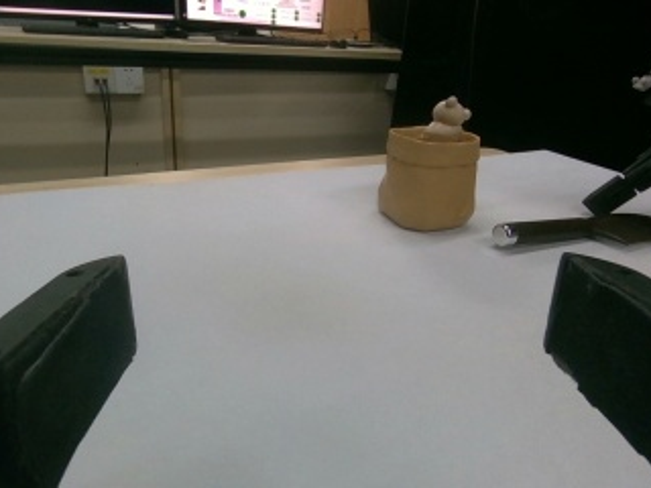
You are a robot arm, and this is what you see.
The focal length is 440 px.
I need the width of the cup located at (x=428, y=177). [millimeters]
77mm
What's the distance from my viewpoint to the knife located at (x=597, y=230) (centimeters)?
38.7cm
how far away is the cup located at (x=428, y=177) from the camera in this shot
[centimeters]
35.6cm
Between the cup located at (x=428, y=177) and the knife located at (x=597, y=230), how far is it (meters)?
0.167m
